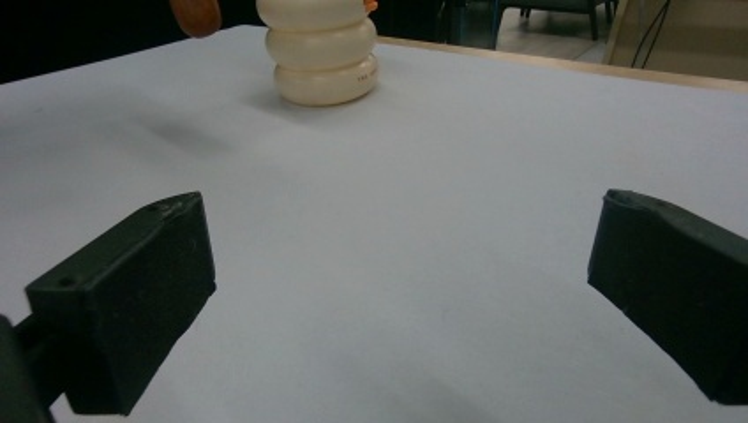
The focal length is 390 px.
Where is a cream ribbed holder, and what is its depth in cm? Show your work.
Pixel: (320, 39)
Edges: (269, 52), (371, 52)
Apparent size = 371 - 269 = 102 px
True size ≈ 9.1 cm
Depth = focal length · true size / apparent size = 390 · 9.1 / 102 = 34.8 cm
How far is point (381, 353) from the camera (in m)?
0.15
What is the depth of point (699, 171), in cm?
22.9
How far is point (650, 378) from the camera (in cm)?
13.4
